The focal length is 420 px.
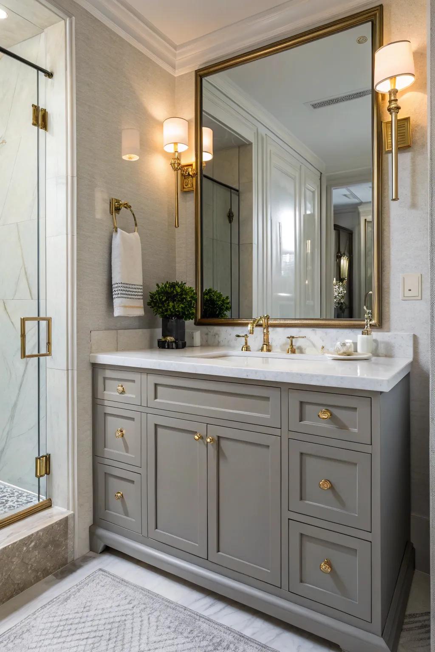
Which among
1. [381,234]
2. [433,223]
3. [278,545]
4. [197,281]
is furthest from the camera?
[197,281]

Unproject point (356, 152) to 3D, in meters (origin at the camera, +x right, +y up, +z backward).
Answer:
(0.62, 0.78, -1.88)

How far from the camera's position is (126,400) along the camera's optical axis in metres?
1.80

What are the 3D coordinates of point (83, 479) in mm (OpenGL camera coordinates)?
(-598, -685, -1879)

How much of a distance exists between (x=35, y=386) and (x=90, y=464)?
0.44 m

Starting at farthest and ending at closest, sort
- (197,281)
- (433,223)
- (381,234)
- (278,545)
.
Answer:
(197,281) → (381,234) → (278,545) → (433,223)

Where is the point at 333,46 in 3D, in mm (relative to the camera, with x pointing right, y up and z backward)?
(533, 1285, -1933)

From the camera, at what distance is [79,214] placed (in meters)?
1.87

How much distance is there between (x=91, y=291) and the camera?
6.35 feet

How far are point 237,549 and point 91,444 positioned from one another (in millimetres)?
812

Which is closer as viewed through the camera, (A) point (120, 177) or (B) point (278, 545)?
(B) point (278, 545)

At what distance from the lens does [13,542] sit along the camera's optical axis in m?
1.59

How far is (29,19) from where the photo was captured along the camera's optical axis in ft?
5.93

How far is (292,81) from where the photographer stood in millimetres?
2039

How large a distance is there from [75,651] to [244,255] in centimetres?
175

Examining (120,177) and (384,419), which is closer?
(384,419)

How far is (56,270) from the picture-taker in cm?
186

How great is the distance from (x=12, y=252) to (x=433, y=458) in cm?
191

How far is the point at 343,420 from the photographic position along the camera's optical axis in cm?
128

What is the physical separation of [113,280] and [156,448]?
0.81 metres

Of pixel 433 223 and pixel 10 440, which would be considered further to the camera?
pixel 10 440

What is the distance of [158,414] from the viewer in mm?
1704

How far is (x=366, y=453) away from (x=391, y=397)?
0.23 meters
